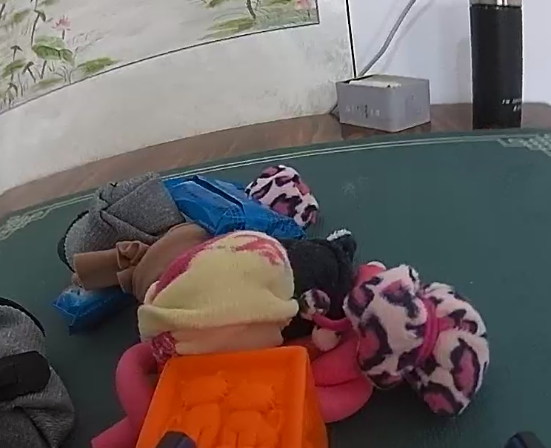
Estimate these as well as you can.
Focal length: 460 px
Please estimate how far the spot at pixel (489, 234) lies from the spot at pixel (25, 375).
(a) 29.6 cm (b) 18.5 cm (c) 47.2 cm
(a)
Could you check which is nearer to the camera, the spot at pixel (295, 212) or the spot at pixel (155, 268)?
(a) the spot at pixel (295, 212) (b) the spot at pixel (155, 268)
(b)
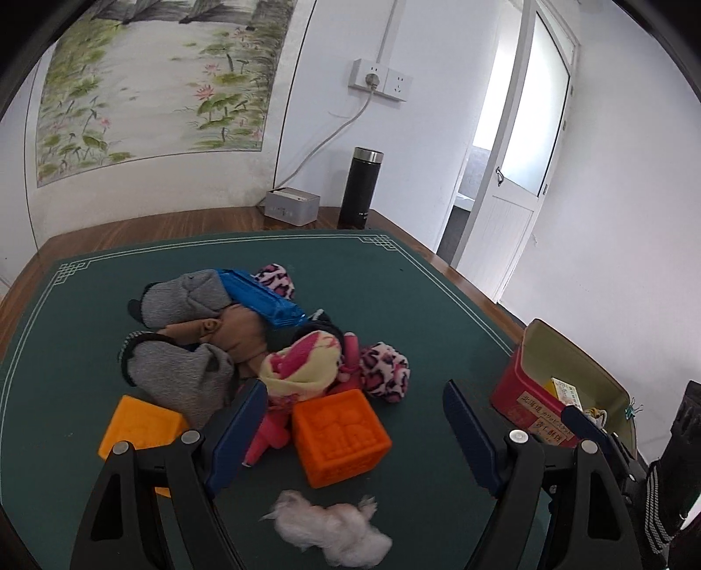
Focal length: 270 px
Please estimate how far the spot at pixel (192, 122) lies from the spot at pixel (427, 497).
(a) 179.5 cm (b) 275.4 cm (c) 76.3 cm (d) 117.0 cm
(c)
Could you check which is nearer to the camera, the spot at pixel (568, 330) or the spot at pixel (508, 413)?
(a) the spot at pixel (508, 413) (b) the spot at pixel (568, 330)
(a)
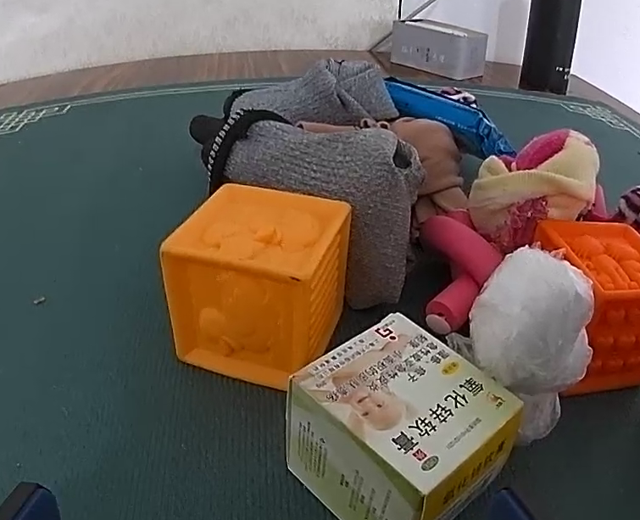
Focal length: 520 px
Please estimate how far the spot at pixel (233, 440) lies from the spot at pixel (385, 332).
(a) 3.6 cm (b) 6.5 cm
(b)
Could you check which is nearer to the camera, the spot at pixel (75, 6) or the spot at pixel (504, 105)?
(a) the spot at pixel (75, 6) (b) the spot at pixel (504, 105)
(b)
